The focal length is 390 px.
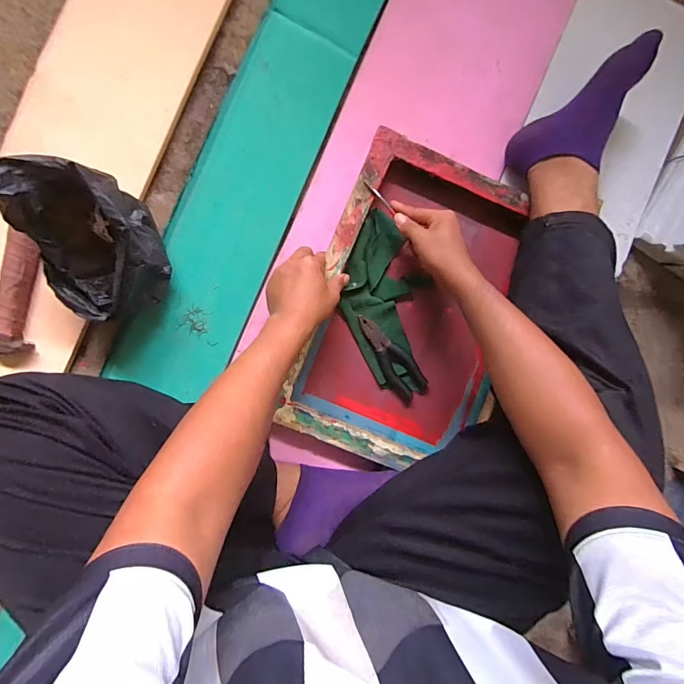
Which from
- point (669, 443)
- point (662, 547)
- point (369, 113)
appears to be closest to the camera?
point (662, 547)

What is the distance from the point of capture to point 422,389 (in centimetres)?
61.2

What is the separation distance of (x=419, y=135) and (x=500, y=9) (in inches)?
8.81

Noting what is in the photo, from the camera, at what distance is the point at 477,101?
58.9cm

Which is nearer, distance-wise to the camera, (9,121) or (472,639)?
(472,639)

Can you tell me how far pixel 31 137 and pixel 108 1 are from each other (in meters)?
0.23

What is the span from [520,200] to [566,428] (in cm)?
36.3

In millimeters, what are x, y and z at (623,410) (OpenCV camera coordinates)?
(318, 76, 445)

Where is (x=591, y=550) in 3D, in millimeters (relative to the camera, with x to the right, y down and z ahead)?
(192, 159, 308)

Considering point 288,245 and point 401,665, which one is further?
point 288,245

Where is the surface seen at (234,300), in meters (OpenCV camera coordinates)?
(-0.168, -0.066, 0.598)

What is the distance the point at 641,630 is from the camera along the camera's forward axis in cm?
25.9

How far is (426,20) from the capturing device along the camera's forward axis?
57.6cm

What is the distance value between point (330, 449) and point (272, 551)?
16.6 centimetres

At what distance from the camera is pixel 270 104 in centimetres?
57.0

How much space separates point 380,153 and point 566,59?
1.114 feet

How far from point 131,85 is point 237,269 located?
30.5cm

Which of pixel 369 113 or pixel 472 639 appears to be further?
pixel 369 113

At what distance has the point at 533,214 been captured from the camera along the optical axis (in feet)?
1.82

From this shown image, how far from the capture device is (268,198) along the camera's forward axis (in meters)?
0.59

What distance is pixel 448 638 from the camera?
309mm

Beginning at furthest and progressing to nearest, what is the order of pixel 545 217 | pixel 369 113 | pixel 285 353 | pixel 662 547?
pixel 369 113
pixel 545 217
pixel 285 353
pixel 662 547

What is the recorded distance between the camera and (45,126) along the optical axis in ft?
1.74
